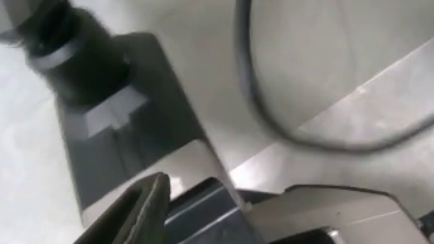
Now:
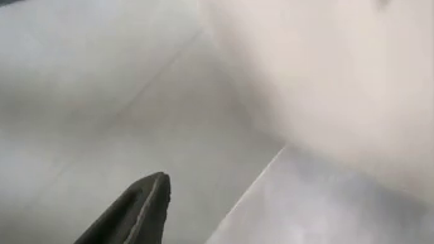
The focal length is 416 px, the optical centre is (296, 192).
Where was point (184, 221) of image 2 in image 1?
[327, 70]
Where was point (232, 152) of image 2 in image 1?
[401, 10]
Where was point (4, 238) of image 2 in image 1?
[175, 17]
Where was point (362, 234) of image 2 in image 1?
out of view
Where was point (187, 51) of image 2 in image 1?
out of view
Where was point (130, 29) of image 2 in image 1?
out of view
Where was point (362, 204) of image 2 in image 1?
out of view
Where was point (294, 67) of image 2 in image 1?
out of view
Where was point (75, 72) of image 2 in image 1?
out of view
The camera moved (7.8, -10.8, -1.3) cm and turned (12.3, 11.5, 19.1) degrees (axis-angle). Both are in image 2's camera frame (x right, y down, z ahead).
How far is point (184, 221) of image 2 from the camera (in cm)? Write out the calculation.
Same point in image 1: (327, 70)
Lens distortion: small
Corrected for the turn = (327, 70) rotated by (-12.3, -11.5, -19.1) degrees = (219, 171)
Parallax in y = 171 - 221 = -50 px
Pixels from centre = 171 - 192 = -21 px
Depth = (focal length · move down - pixels from centre · move ahead) / parallax = (416 · (-10.8) - (-21) · (-1.3)) / (-50) = (-4492.8 - 27.3) / (-50) = -4520.1 / (-50) = 90.4 cm
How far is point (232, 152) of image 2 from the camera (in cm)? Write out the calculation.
Same point in image 1: (401, 10)
Lens distortion: small
Corrected for the turn = (401, 10) rotated by (-12.3, -11.5, -19.1) degrees = (267, 101)
Parallax in y = 101 - 152 = -51 px
Pixels from centre = 101 - 192 = -91 px
Depth = (focal length · move down - pixels from centre · move ahead) / parallax = (416 · (-10.8) - (-91) · (-1.3)) / (-51) = (-4492.8 - 118.3) / (-51) = -4611.1 / (-51) = 90.4 cm
